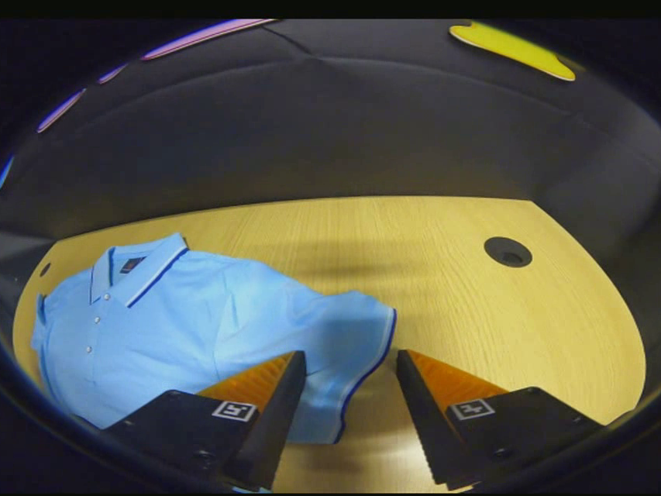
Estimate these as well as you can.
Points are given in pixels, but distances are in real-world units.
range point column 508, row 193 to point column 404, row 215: 225 millimetres
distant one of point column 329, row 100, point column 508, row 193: point column 508, row 193
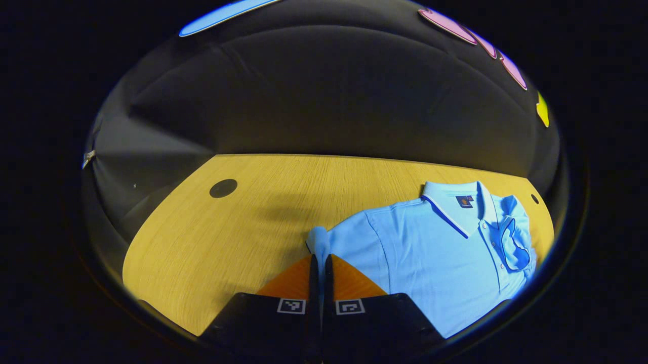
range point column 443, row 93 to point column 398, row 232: 234 millimetres
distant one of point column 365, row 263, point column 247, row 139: point column 247, row 139
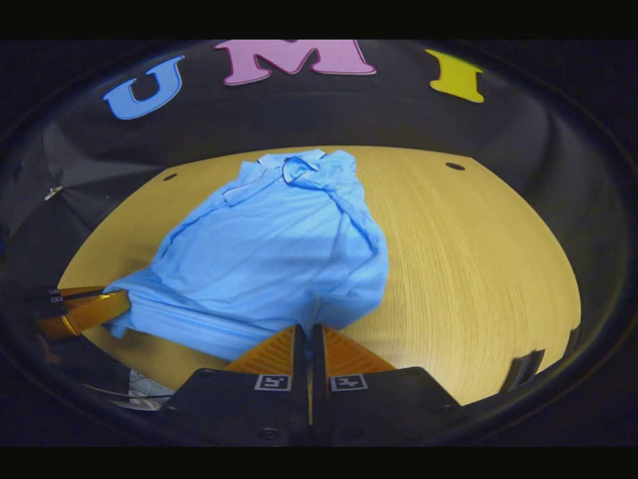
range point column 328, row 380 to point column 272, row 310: 147 millimetres
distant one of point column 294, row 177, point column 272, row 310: point column 294, row 177
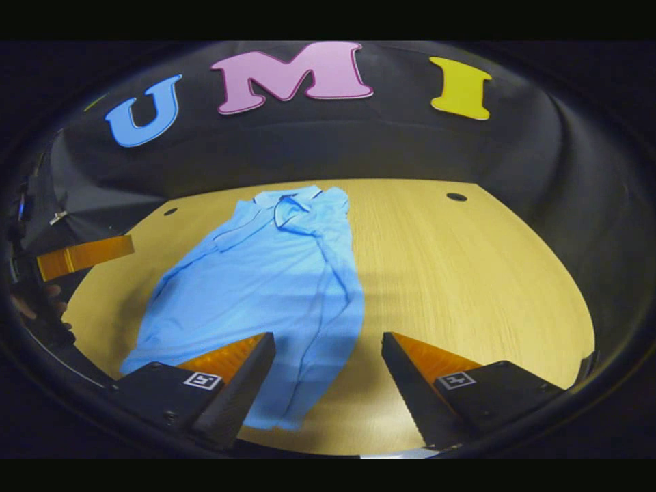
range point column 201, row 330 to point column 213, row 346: 39 millimetres
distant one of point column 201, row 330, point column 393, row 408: point column 201, row 330
